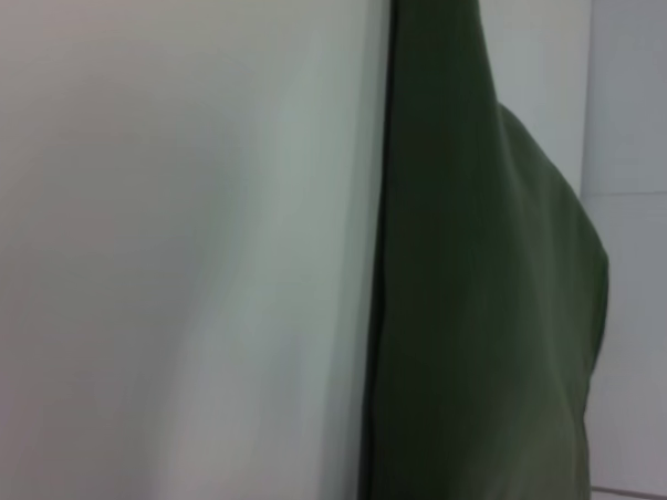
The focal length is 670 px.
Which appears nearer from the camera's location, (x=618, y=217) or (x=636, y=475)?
(x=636, y=475)

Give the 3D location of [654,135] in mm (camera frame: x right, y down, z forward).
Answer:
(411, -147, 883)

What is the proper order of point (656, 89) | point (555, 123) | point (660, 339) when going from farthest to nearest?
point (656, 89) > point (660, 339) > point (555, 123)

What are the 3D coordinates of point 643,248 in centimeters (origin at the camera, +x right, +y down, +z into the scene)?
(37.1, -0.2, 82.5)

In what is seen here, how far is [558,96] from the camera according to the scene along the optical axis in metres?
0.662

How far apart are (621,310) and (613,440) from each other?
152 mm

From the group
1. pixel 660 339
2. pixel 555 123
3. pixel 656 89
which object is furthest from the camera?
pixel 656 89

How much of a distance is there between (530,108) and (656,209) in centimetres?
41.9

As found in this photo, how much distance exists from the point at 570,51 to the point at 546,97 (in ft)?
0.660

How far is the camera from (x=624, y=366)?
77.3 cm

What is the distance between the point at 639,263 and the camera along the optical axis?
2.687 feet

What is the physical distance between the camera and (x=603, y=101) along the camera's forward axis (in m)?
0.937

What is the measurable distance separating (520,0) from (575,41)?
1.235 ft

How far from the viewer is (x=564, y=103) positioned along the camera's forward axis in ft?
2.337

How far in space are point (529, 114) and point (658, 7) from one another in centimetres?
59.8

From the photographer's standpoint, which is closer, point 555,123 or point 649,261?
point 555,123

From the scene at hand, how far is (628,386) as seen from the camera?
0.762m

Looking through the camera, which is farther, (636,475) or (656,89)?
(656,89)

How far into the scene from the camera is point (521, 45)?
1.541 feet

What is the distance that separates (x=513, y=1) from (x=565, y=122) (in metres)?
0.310

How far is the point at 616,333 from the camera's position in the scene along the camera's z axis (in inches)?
31.23

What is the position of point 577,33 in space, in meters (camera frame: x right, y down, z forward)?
(0.295, -0.261, 0.828)

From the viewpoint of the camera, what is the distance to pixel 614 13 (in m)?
0.988
